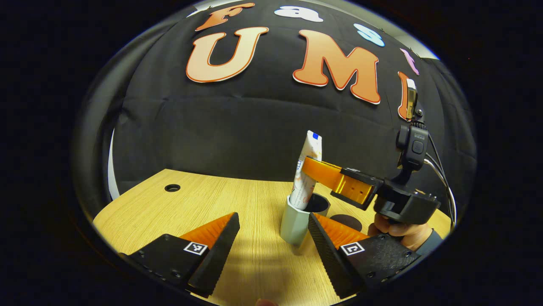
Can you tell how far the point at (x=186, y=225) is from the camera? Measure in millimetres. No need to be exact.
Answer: 217 mm
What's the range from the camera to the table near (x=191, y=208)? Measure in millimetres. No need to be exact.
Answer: 281 mm
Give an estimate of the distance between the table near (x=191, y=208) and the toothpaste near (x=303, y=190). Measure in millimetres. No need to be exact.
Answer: 283 mm
